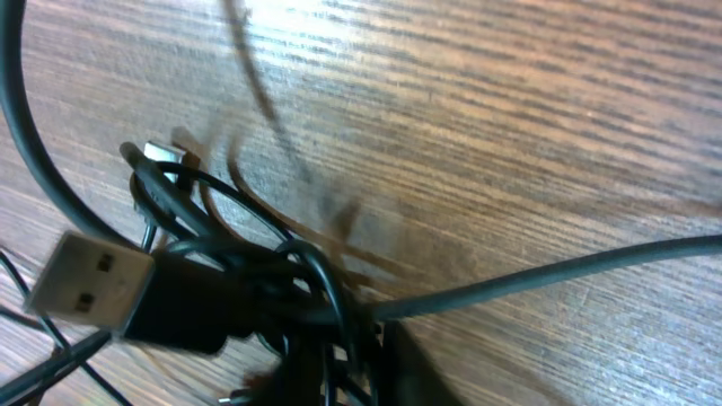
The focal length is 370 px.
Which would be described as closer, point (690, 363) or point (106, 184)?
point (690, 363)

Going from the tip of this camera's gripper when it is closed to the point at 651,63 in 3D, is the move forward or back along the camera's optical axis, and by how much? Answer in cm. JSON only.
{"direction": "back", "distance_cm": 2.0}

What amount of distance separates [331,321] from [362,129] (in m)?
0.053

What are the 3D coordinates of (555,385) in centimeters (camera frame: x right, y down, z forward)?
(5.9, 5.5, 10.8)

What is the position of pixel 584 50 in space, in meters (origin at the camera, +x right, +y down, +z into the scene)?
(0.049, -0.033, 0.078)

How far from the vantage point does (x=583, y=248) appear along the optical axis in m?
0.092

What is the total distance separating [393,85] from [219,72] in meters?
0.054

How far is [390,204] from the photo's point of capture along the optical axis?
0.347 ft

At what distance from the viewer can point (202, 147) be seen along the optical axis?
0.121 metres

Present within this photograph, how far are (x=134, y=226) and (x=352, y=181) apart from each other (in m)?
0.098

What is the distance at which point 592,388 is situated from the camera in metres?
0.105

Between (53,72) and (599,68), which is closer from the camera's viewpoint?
(599,68)

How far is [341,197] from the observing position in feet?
0.363

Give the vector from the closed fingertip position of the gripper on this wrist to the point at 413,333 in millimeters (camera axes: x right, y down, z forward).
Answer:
(18, 8, 24)

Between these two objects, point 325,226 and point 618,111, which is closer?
point 618,111

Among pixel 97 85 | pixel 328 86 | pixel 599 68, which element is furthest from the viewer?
pixel 97 85

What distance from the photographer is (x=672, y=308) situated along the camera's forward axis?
0.090 meters

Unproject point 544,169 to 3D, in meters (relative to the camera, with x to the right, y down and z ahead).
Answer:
(0.046, -0.008, 0.089)

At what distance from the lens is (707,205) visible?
0.080 meters

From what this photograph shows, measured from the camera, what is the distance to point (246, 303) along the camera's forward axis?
0.309ft

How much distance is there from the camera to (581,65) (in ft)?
0.260

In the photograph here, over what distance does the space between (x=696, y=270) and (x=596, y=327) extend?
27 mm

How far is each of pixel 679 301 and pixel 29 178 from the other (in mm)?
237

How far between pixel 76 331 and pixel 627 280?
245mm

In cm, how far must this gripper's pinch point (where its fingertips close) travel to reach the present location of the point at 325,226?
3.6

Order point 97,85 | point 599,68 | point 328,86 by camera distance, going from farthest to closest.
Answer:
point 97,85 > point 328,86 > point 599,68

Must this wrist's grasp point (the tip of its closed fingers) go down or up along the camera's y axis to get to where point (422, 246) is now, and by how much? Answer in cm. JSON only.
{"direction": "up", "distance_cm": 2.2}
